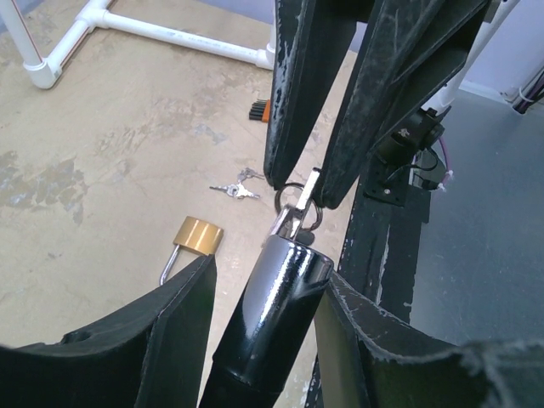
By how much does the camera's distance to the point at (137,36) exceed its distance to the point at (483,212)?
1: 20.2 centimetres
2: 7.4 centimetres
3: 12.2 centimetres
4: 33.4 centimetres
3: 12.2 centimetres
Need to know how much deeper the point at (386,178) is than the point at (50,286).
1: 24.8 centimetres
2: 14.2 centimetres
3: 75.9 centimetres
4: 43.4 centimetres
2: 14.2 centimetres
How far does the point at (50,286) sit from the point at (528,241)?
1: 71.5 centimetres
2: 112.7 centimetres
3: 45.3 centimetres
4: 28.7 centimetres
1: 71.5 centimetres
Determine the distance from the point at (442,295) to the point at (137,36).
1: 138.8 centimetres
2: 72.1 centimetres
2: 72.1 centimetres
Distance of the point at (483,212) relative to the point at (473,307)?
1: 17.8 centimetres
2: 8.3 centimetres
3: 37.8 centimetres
1: 17.8 centimetres
